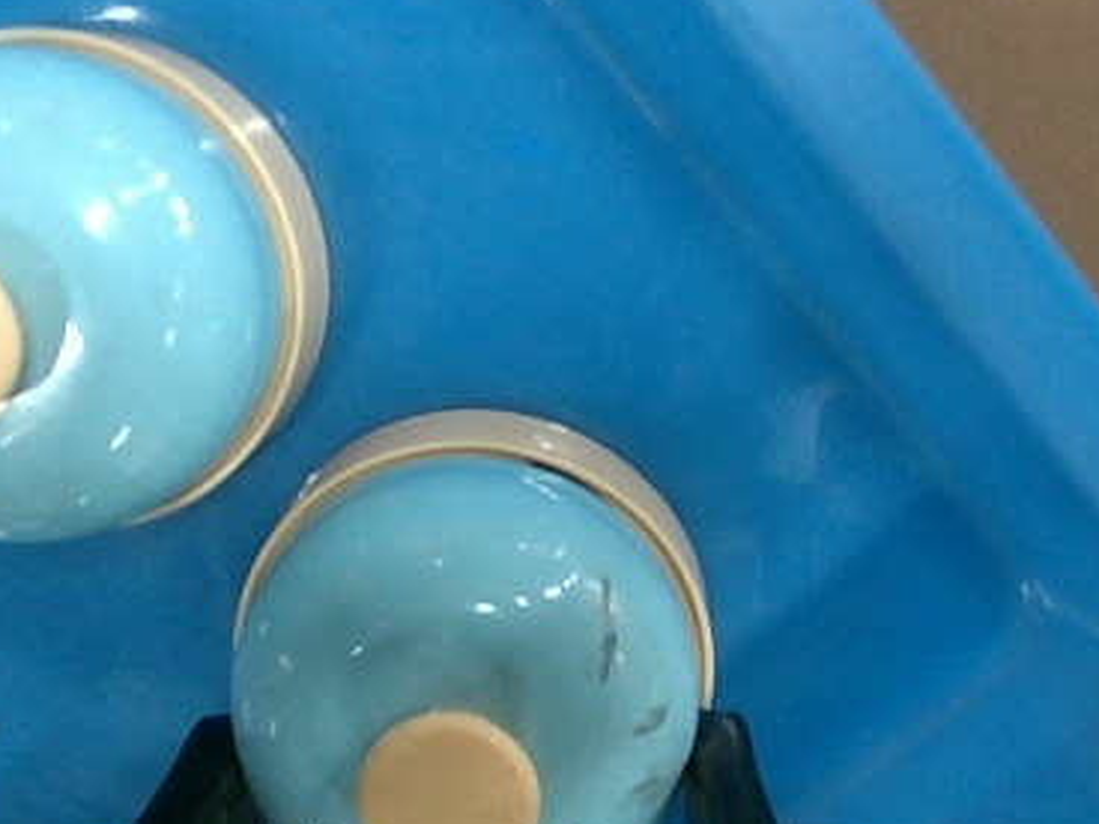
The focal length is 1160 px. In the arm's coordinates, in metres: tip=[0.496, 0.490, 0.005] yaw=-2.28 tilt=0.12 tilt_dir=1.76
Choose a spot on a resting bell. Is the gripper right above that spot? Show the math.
Resting bell: at (31, 329)
Spot straight below the gripper: (467, 765)
Gap right in the picture: about -0.046 m
Gap up in the picture: about 0.067 m
Picture right, in the arm's axes = (cos(yaw), sin(yaw)) = (cos(-2.28), sin(-2.28)) = (-0.651, -0.759)
Picture up, in the arm's axes = (-sin(yaw), cos(yaw)) = (0.759, -0.651)
Move = gap right * picture right + gap up * picture up = -0.046 * (-0.651, -0.759) + 0.067 * (0.759, -0.651) = (0.081, -0.009) m
Goal = tip + move = (0.496, 0.490) + (0.081, -0.009) = (0.577, 0.481) m
Distance to move = sqrt(0.081^2 + (-0.009)^2) = 0.081 m
Lined up (within 0.02 m)? 0.081 >= 0.02, so no
